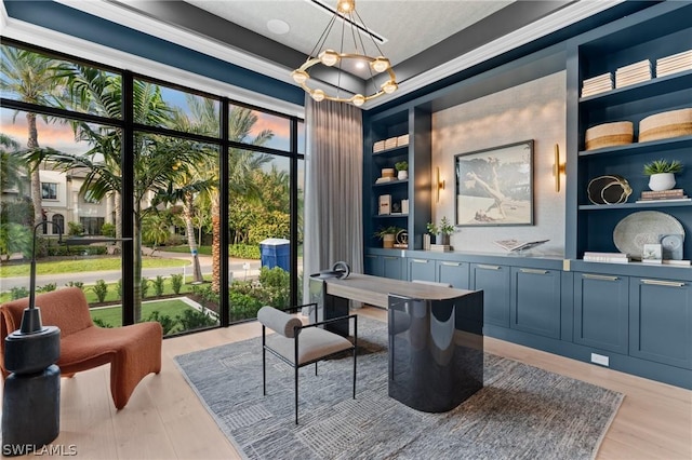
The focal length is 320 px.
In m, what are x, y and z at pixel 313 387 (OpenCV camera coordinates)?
(-0.25, 1.21, 2.48)

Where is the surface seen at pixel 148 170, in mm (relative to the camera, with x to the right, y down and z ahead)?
(-2144, -652, 3496)

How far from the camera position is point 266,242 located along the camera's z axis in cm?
445

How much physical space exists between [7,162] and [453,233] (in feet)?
15.7

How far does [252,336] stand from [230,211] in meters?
1.56

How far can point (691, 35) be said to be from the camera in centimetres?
271

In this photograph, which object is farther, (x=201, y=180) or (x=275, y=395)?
(x=201, y=180)

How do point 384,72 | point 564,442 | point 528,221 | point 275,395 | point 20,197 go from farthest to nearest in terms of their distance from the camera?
point 384,72 > point 528,221 > point 20,197 > point 275,395 > point 564,442

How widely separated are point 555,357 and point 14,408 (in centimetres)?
399

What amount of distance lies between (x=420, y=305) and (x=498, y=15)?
3114 millimetres

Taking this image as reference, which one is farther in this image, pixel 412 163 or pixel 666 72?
pixel 412 163

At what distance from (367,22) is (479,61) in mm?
1297

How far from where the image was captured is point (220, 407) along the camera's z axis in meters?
2.20

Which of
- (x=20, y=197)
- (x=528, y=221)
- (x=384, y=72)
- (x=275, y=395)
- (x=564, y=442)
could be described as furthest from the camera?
(x=384, y=72)

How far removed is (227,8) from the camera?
322 centimetres

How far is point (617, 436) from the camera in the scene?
188 cm

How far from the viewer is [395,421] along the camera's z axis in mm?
2029

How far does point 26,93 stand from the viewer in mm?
2838

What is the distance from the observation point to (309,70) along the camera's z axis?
14.0ft

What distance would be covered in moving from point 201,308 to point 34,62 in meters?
2.86

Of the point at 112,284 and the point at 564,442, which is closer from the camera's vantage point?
the point at 564,442

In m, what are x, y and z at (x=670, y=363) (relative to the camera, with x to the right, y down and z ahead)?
(2.52, 1.04, 2.50)

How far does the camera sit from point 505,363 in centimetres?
291
